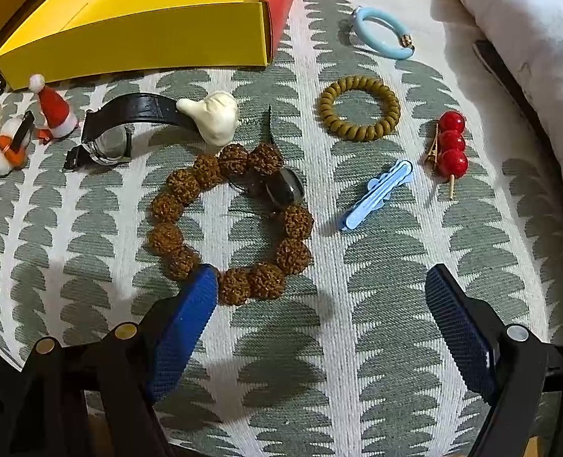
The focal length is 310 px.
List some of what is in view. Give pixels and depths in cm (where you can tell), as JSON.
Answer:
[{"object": "blue hair clip", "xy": [379, 193], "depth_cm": 17.2}, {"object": "black watch", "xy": [114, 137], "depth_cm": 21.5}, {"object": "olive coil tie", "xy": [359, 109]}, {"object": "red berry pin", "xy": [450, 143], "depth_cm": 17.7}, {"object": "open yellow box", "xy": [132, 37], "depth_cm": 19.1}, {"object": "brown seed-bead bracelet", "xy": [229, 223]}]

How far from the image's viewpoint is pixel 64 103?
0.209 m

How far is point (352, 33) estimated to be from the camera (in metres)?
0.230

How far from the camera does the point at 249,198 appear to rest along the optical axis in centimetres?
19.1

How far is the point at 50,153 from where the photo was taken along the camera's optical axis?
8.96 inches

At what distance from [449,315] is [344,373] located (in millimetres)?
88

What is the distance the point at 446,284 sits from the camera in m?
0.092

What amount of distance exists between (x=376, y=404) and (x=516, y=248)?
0.132 m

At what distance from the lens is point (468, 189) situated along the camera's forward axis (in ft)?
0.596

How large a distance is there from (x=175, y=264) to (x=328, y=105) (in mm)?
139

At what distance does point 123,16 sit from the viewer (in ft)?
0.563

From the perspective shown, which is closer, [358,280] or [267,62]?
[358,280]

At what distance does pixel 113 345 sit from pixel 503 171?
0.249 m

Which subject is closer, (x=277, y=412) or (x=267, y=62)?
(x=277, y=412)

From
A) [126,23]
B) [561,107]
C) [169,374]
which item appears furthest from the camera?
[126,23]

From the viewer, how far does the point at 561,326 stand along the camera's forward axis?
0.464ft

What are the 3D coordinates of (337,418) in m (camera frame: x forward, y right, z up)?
(0.156, 0.028, -0.110)

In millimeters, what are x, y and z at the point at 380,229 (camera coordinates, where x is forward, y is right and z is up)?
(176, 56, -1)
